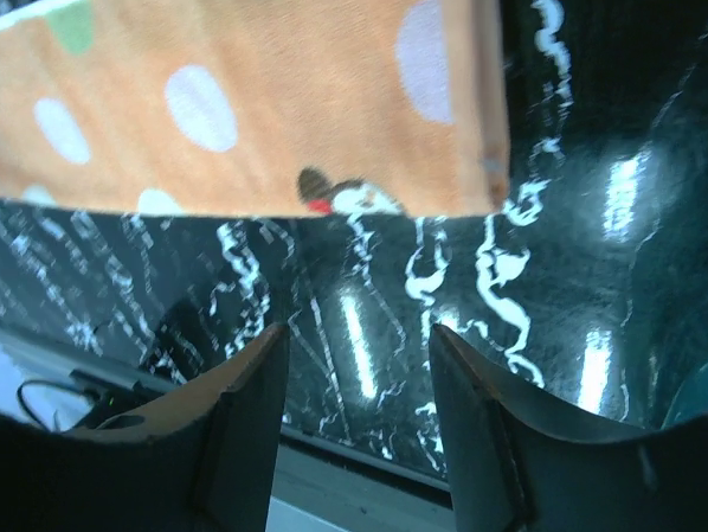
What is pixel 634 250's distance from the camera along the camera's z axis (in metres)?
0.182

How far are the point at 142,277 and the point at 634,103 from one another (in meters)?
0.360

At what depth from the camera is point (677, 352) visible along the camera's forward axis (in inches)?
7.77

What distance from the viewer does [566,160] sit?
175mm

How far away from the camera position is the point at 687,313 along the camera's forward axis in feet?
0.609

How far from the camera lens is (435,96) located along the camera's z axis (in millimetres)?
178

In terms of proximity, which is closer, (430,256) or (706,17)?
(706,17)

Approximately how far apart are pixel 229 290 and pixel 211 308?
0.035 metres

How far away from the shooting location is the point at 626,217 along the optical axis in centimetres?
17.6

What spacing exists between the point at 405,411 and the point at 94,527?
28.5cm

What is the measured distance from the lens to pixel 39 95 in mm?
299

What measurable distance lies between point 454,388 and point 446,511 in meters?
0.312

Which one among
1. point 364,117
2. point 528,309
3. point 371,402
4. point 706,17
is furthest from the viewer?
point 371,402

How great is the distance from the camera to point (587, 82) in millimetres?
158

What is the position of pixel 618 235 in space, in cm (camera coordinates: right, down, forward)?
(10.5, -1.2, 18.2)

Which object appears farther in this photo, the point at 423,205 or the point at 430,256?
the point at 430,256

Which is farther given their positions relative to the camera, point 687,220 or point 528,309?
point 528,309

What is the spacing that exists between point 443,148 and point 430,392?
16.6cm

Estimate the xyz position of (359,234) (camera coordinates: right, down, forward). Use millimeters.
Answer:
(3, -17, 246)

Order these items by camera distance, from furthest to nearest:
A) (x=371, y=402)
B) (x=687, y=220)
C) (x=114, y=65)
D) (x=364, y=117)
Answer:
(x=371, y=402)
(x=114, y=65)
(x=364, y=117)
(x=687, y=220)

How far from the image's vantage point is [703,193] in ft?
0.523

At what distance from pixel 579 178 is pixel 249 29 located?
0.501 ft

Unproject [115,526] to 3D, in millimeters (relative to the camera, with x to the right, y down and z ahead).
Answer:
(-28, 30, 53)
